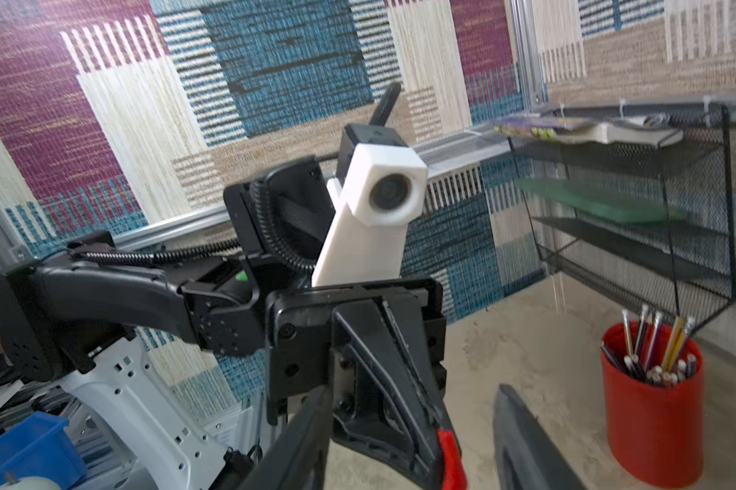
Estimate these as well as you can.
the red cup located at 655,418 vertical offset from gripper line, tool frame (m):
0.281 down
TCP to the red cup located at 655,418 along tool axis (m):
0.194
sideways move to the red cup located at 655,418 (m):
0.274 right
